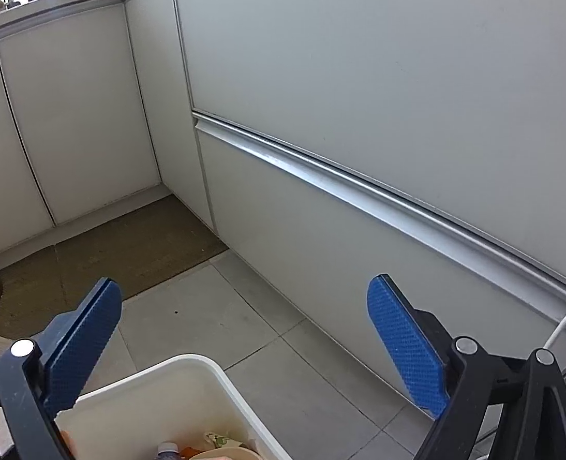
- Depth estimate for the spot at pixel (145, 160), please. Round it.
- 95 centimeters
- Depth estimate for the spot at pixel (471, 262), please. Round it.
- 26 centimeters
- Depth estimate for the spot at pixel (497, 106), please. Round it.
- 19 centimeters
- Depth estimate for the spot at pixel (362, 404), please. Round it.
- 52 centimeters
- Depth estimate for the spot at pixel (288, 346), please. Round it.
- 63 centimeters
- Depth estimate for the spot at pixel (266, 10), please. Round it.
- 32 centimeters
